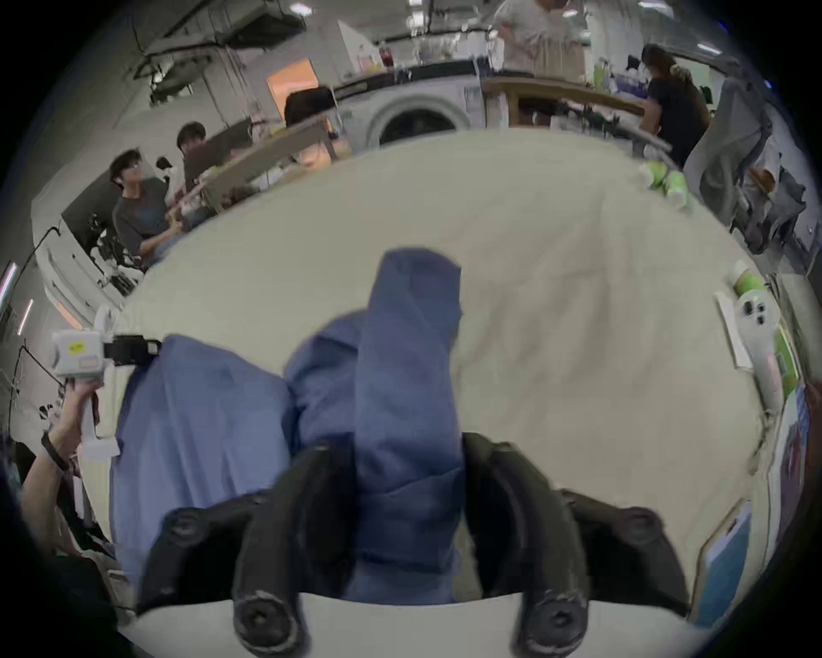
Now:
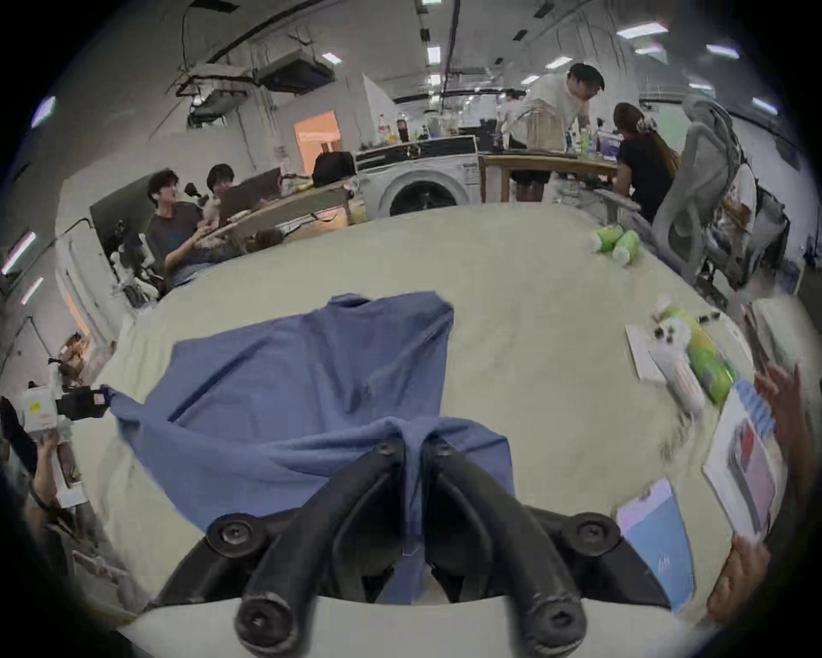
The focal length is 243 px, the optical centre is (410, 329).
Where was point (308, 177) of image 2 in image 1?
[281, 120]
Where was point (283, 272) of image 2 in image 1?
[250, 225]
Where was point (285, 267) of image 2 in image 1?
[253, 218]
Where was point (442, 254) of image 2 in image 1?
[457, 176]
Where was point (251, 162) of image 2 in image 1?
[224, 122]
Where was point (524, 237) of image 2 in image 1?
[558, 161]
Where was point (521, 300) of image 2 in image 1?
[590, 240]
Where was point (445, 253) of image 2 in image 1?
[460, 175]
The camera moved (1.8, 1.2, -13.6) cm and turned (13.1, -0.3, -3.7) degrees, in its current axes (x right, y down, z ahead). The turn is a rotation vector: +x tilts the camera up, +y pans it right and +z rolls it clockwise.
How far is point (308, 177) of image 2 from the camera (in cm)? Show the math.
Match in image 1: (281, 120)
Lens distortion: too large to triangulate
Estimated depth ≈ 111.6 cm
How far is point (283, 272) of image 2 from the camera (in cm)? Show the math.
Match in image 1: (250, 225)
Lens distortion: too large to triangulate
Estimated depth ≈ 61.3 cm
